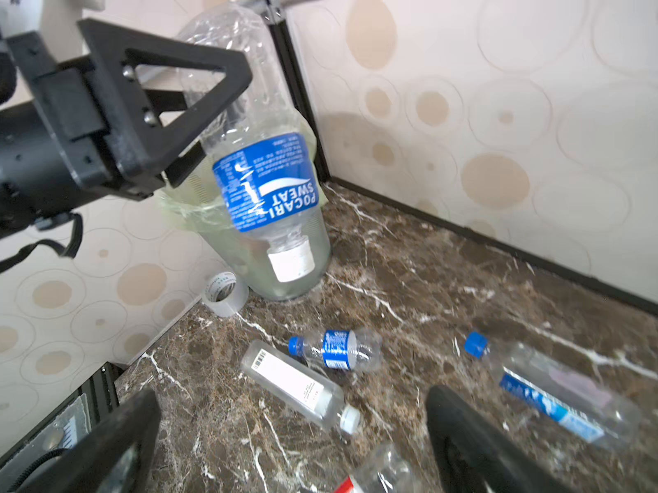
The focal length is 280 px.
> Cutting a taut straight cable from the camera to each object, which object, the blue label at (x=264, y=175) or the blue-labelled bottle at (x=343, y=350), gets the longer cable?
The blue-labelled bottle.
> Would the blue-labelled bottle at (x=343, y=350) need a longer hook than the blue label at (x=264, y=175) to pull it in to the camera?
Yes.
